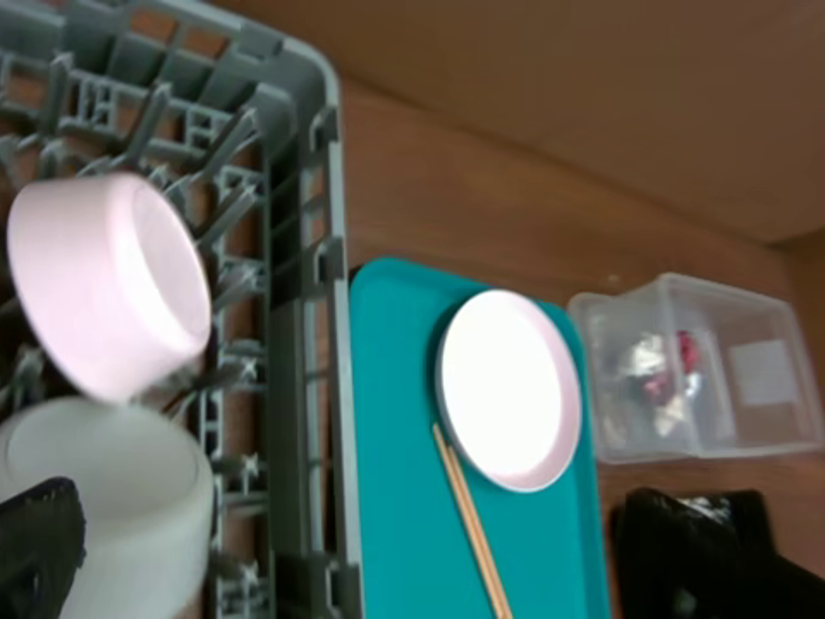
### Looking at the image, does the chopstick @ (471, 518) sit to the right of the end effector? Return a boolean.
true

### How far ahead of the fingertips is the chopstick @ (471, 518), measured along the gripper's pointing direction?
276 mm

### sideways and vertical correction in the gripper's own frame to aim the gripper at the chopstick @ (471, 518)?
102 mm right, then 292 mm down

